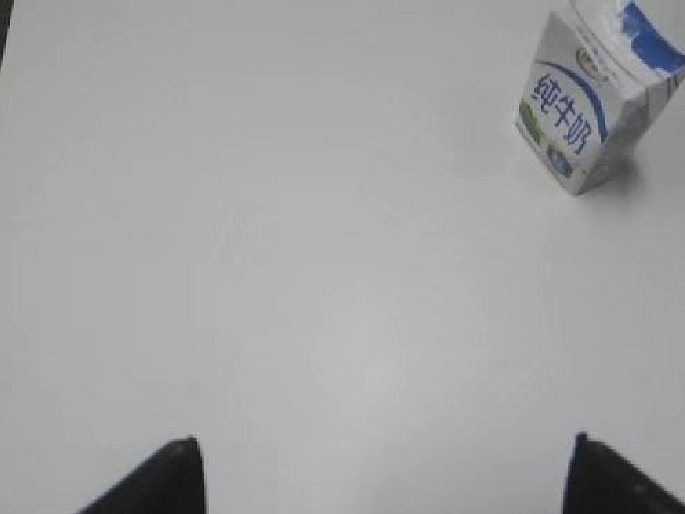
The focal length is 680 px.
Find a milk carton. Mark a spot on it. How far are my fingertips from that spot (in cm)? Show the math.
Where the fingertips would meet: pixel (378, 487), depth ≈ 12.0 cm
Milk carton: pixel (606, 75), depth ≈ 31.2 cm
Ahead = object depth - fingertip depth = 31.2 - 12.0 = 19.2 cm
Right of the fingertips ≈ 10.8 cm
Down from the fingertips ≈ -13.8 cm
Total distance = √(ahead² + right² + down²) = √(19.2² + 10.8² + (-13.8)²) = 26.0 cm
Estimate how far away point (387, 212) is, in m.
0.407
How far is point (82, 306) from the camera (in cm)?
40.6
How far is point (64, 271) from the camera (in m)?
0.413
